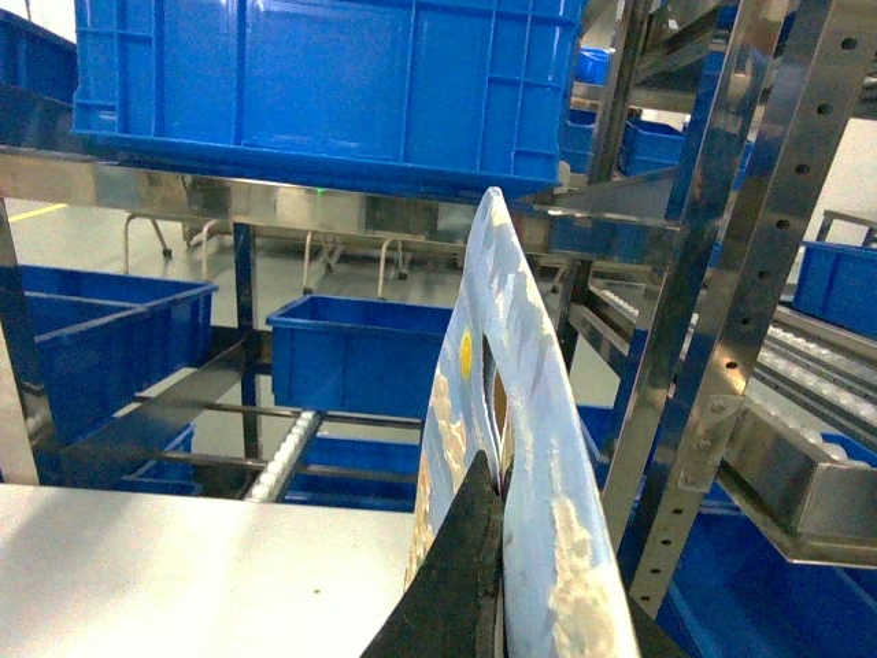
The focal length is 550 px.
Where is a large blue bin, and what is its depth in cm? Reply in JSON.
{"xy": [436, 96], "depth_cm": 44.5}
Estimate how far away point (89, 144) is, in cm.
46.1
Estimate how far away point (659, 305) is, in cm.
51.5
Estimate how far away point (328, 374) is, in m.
1.011
